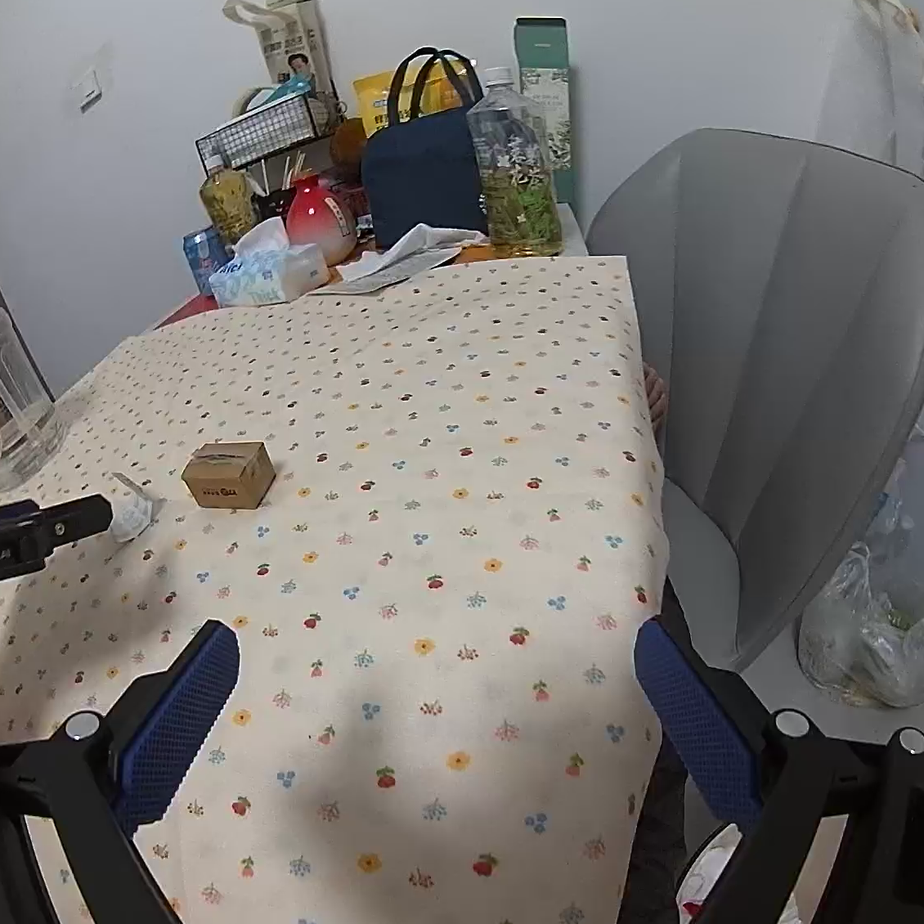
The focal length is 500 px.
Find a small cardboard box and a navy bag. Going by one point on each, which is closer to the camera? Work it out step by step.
Small cardboard box: at (231, 472), depth ≈ 26.6 cm
Navy bag: at (418, 165), depth ≈ 55.2 cm
Comparison: 26.6 < 55.2
Closer: small cardboard box
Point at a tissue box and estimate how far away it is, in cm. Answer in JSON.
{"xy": [272, 276], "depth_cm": 53.7}
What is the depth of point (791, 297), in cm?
38.9
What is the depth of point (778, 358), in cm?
41.9
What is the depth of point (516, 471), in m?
0.258
